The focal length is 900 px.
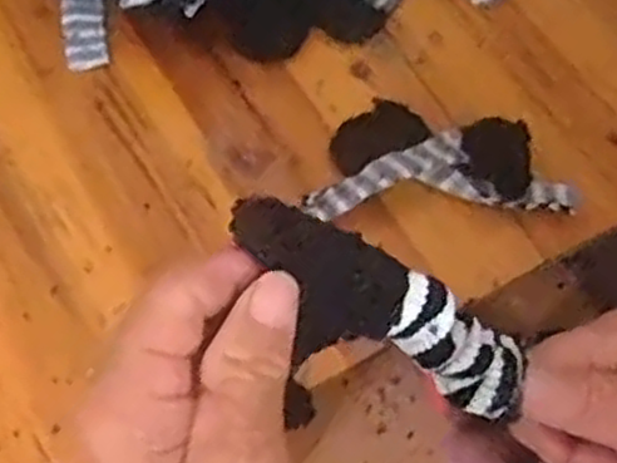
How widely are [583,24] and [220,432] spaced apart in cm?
62.0

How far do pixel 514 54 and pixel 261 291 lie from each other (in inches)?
20.82

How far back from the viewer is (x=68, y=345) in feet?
2.019

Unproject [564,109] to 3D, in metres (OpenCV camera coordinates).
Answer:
(0.203, -0.096, 0.716)

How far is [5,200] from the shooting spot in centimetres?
67.0

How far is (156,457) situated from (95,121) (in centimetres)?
50.4

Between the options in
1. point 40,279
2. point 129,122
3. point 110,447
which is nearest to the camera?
point 110,447

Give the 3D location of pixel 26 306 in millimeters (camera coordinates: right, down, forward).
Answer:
(-196, 52, 624)

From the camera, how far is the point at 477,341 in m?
0.310

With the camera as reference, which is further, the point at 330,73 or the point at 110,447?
the point at 330,73

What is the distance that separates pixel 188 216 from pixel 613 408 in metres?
0.409

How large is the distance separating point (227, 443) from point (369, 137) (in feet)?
1.547

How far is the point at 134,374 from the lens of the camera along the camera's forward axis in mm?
247

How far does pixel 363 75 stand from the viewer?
73.1 cm

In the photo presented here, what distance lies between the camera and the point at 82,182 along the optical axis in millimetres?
682

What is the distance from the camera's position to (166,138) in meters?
0.700

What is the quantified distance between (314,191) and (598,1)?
0.315 metres

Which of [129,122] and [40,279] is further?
[129,122]

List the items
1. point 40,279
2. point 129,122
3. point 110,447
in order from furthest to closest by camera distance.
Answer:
point 129,122 → point 40,279 → point 110,447

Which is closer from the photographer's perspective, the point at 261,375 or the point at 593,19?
the point at 261,375

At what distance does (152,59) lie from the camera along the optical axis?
0.731 metres

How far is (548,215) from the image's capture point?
2.145 feet

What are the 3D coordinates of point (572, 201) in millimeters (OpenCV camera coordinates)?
(191, -22, 650)
